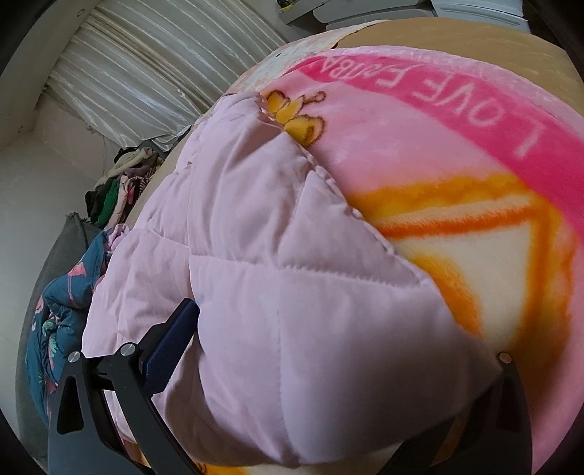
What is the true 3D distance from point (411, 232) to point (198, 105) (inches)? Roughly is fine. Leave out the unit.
99
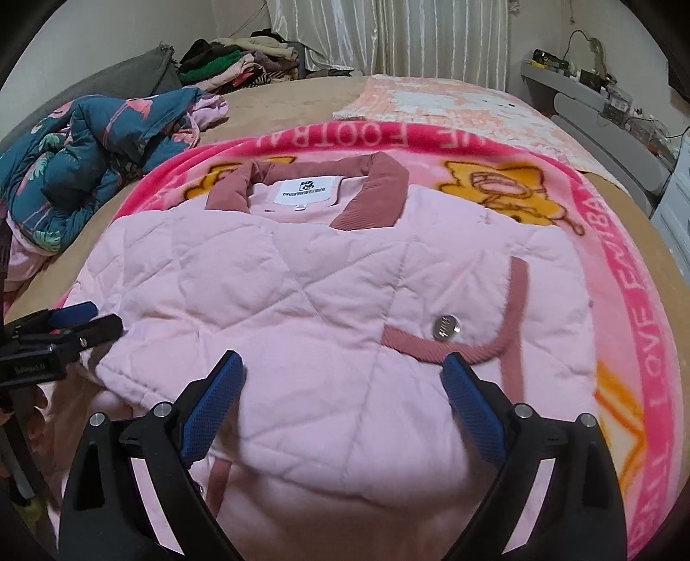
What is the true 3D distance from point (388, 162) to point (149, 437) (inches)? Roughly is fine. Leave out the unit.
12
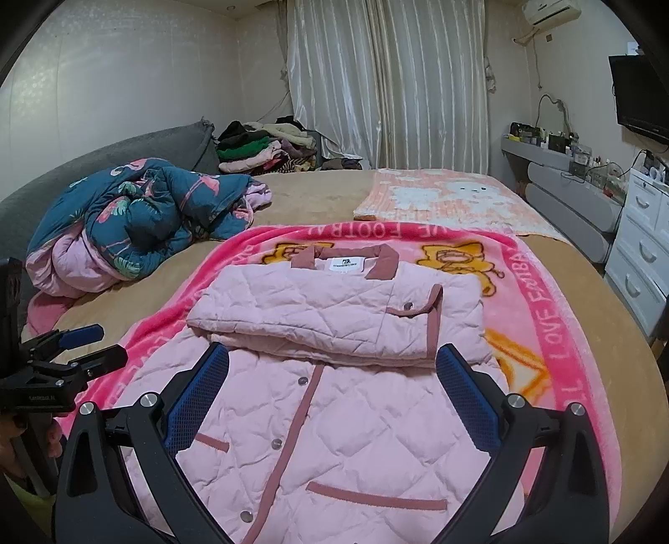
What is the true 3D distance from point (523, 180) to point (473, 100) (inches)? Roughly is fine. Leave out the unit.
38
